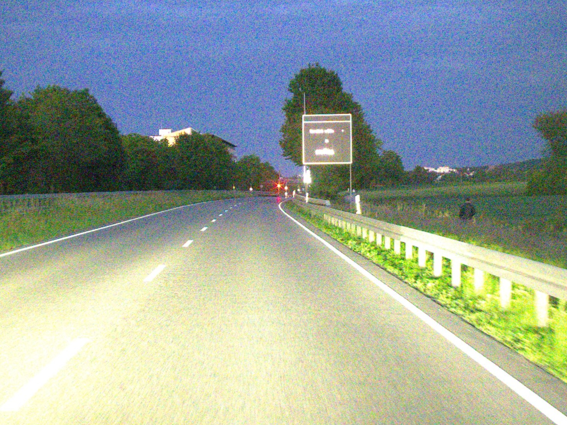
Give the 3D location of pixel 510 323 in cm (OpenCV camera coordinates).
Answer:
(247, 120, 1442)

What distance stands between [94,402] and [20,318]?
564 cm

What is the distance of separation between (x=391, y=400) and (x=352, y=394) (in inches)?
14.6

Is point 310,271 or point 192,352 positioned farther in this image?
point 310,271

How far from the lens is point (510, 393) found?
9830mm

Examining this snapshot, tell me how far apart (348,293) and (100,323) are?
16.6 feet

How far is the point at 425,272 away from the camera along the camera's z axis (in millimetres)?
22927

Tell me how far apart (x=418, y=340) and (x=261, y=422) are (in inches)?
183

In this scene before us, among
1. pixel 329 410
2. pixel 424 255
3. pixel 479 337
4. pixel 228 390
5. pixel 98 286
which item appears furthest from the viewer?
pixel 424 255

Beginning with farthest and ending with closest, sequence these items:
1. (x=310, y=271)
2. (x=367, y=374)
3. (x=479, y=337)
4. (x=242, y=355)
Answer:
(x=310, y=271), (x=479, y=337), (x=242, y=355), (x=367, y=374)

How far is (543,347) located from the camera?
12.5 metres

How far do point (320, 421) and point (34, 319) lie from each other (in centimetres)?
671

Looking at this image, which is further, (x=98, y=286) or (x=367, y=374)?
(x=98, y=286)

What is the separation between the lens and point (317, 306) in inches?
654

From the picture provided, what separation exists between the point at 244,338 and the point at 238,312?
2605 mm

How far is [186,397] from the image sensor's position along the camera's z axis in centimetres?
950

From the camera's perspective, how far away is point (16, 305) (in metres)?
16.3

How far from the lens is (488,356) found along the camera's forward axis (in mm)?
11862

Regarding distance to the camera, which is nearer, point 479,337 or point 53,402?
point 53,402

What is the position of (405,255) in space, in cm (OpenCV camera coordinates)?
(253, 89, 2748)

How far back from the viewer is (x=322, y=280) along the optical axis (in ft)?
67.8

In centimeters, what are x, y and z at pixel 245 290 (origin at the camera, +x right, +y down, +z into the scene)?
(-54, 110, 1882)

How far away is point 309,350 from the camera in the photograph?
12.2 meters
